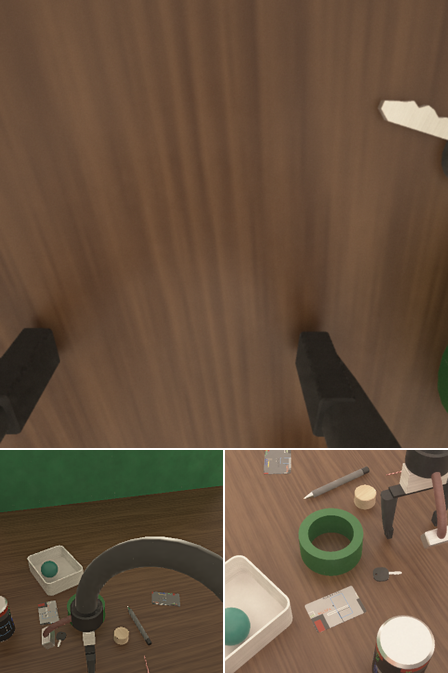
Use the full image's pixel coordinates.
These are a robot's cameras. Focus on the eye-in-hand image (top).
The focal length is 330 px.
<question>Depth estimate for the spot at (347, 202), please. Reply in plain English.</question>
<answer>Close to 3.7 in.</answer>
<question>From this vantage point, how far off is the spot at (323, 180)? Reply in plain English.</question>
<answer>That's 3.6 in.</answer>
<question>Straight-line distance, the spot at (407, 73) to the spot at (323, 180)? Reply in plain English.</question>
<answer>I'd say 1.3 in.</answer>
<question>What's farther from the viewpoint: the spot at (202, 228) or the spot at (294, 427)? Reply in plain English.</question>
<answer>The spot at (294, 427) is deeper.</answer>
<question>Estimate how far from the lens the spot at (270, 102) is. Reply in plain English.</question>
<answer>Looks like 3.2 in.</answer>
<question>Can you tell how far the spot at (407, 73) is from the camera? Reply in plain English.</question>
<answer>About 3.1 in from the camera.</answer>
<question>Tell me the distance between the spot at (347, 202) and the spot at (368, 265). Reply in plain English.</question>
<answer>I'd say 0.9 in.</answer>
